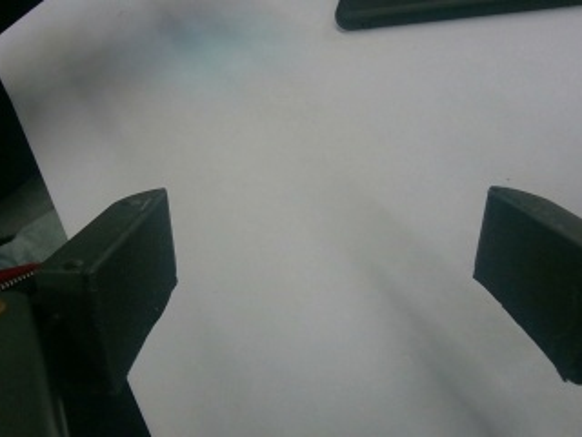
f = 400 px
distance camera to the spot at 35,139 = 0.322 meters.
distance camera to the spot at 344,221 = 0.188 meters.
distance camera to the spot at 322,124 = 0.223 meters.
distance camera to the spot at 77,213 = 0.258 meters.
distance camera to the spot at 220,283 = 0.195 meters.
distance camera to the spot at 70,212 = 0.262 meters.
